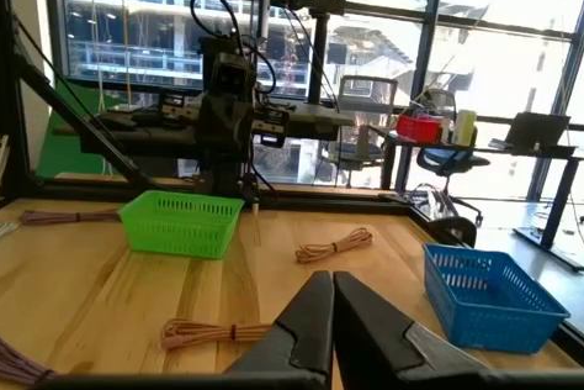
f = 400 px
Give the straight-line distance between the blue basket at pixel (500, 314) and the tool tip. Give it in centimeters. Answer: 33.6 cm
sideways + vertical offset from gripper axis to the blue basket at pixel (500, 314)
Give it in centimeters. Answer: right 18.2 cm, then down 16.5 cm
